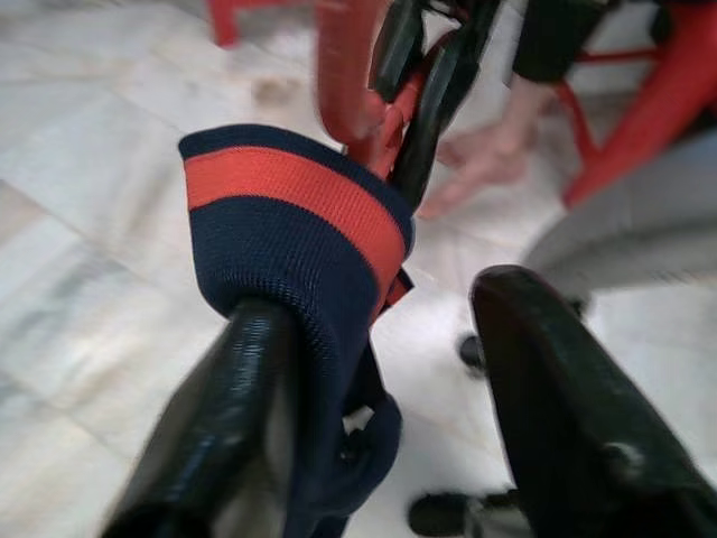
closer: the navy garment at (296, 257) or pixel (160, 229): the navy garment at (296, 257)
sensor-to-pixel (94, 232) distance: 92.6 cm
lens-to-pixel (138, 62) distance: 108.5 cm
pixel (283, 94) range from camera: 105.3 cm
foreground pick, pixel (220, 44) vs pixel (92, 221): pixel (92, 221)
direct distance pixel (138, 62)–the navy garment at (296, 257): 123.5 cm
